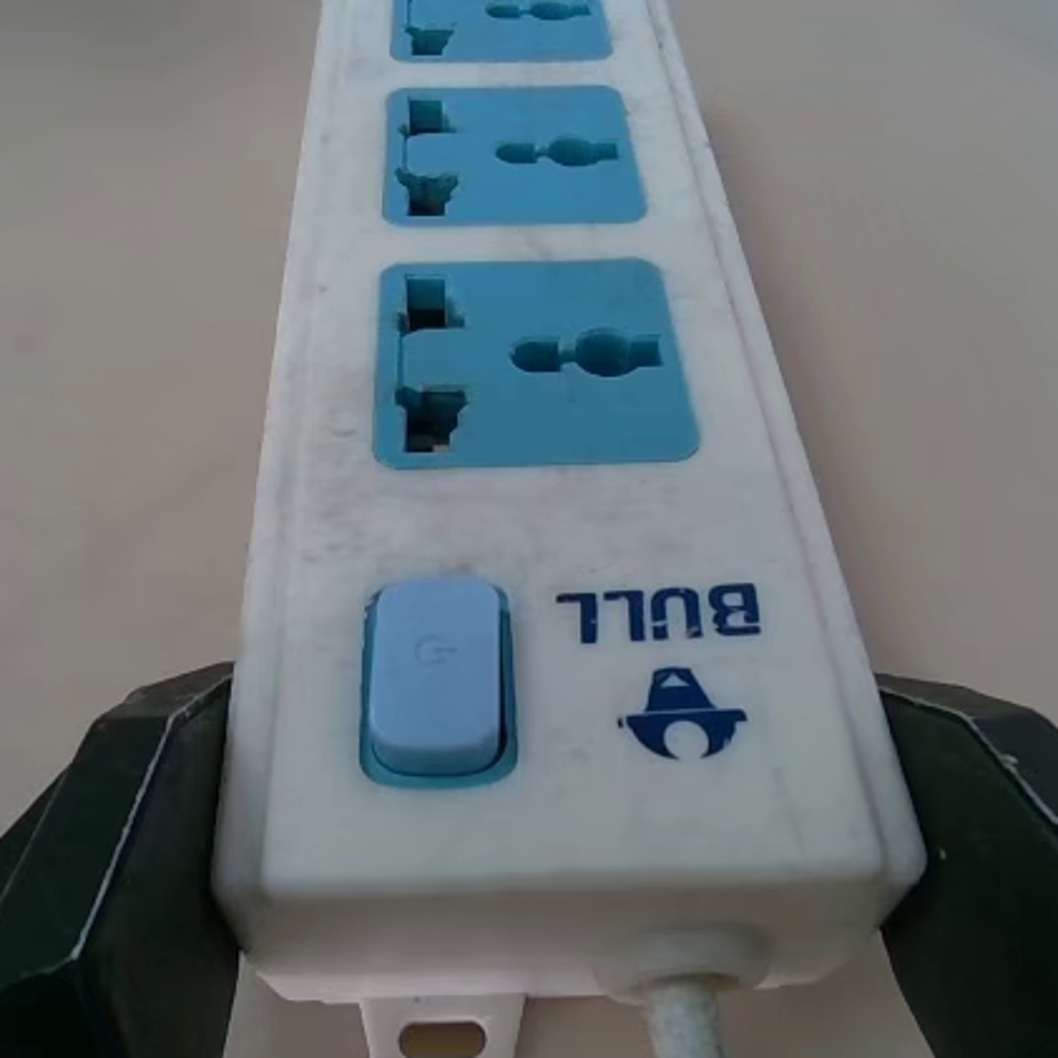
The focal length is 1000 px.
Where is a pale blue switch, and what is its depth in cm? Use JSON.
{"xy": [436, 674], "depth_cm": 8.0}
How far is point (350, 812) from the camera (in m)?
0.076
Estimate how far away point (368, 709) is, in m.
0.079
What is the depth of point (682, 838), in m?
0.074
